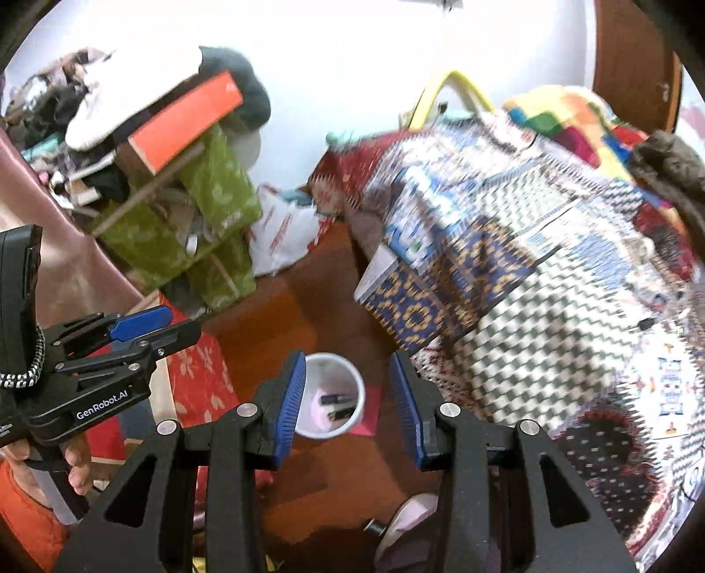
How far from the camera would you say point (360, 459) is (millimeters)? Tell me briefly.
Seen from the camera, point (360, 459) lies at a depth of 605 mm.
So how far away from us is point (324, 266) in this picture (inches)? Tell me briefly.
Point (324, 266) has a depth from the camera of 38.5 in.
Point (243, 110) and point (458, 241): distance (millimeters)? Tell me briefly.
The segment joining point (243, 110) and point (458, 241) has a length of 774 mm.
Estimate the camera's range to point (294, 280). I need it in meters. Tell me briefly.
The camera sees point (294, 280) at a depth of 0.968 m.
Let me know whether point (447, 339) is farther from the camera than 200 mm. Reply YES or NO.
YES.
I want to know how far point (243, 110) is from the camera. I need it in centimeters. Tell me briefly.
Point (243, 110) lies at roughly 68.1 cm from the camera.
